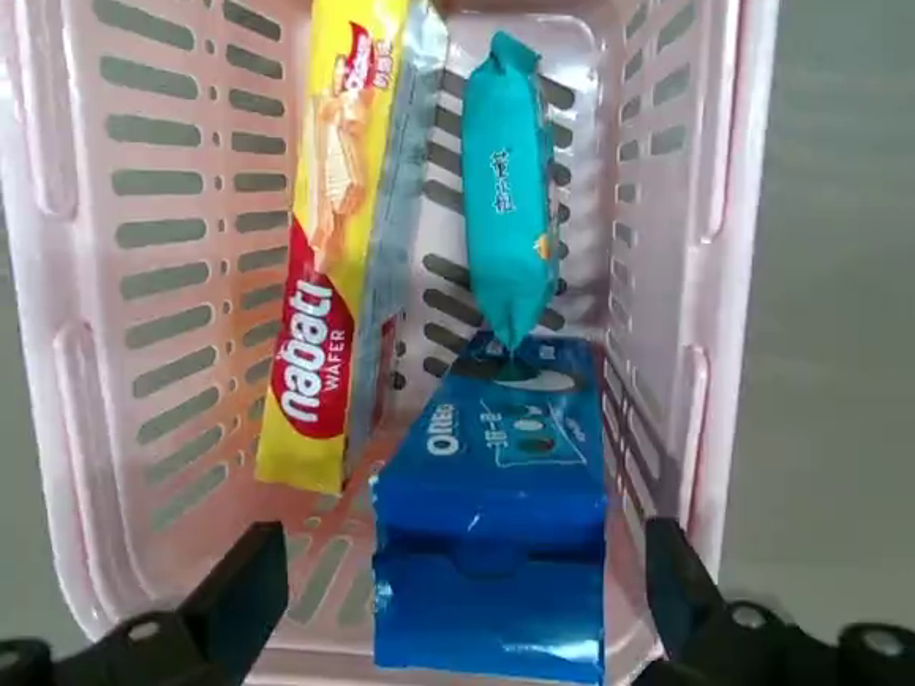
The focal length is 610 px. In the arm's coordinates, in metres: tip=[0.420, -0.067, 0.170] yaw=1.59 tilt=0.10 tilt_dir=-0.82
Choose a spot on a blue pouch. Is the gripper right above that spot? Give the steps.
Blue pouch: pixel (495, 535)
Where the gripper would land: (470, 523)
Gap right in the picture ≈ 0.007 m
Gap up in the picture ≈ 0.000 m
Picture right, in the arm's axes = (cos(yaw), sin(yaw)) = (cos(1.59), sin(1.59)) = (-0.019, 1.000)
Picture up, in the arm's axes = (-sin(yaw), cos(yaw)) = (-1.000, -0.019)
Move = gap right · picture right + gap up · picture up = 0.007 · (-0.019, 1.000) + 0.000 · (-1.000, -0.019) = (0.000, 0.007) m
Target = tip + move = (0.420, -0.067) + (0.000, 0.007) = (0.420, -0.060) m
Length of the move = √(0.000² + 0.007²) = 0.007 m
Lined up (within 0.02 m)? 0.007 < 0.02, so yes
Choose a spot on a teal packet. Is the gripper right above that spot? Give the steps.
Teal packet: pixel (511, 188)
Where the gripper would land: (470, 523)
Gap right in the picture ≈ 0.003 m
Gap up in the picture ≈ 0.085 m
Picture right, in the arm's axes = (cos(yaw), sin(yaw)) = (cos(1.59), sin(1.59)) = (-0.019, 1.000)
Picture up, in the arm's axes = (-sin(yaw), cos(yaw)) = (-1.000, -0.019)
Move = gap right · picture right + gap up · picture up = 0.003 · (-0.019, 1.000) + 0.085 · (-1.000, -0.019) = (-0.085, 0.001) m
Target = tip + move = (0.420, -0.067) + (-0.085, 0.001) = (0.335, -0.066) m
Length of the move = √((-0.085)² + 0.001²) = 0.085 m
Lined up (within 0.02 m)? 0.085 ≥ 0.02, so no
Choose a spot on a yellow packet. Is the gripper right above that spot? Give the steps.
Yellow packet: pixel (337, 229)
Where the gripper would land: (470, 523)
Gap right in the picture ≈ -0.055 m
Gap up in the picture ≈ 0.071 m
Picture right, in the arm's axes = (cos(yaw), sin(yaw)) = (cos(1.59), sin(1.59)) = (-0.019, 1.000)
Picture up, in the arm's axes = (-sin(yaw), cos(yaw)) = (-1.000, -0.019)
Move = gap right · picture right + gap up · picture up = -0.055 · (-0.019, 1.000) + 0.071 · (-1.000, -0.019) = (-0.070, -0.056) m
Target = tip + move = (0.420, -0.067) + (-0.070, -0.056) = (0.350, -0.123) m
Length of the move = √((-0.070)² + (-0.056)²) = 0.090 m
Lined up (within 0.02 m)? 0.090 ≥ 0.02, so no
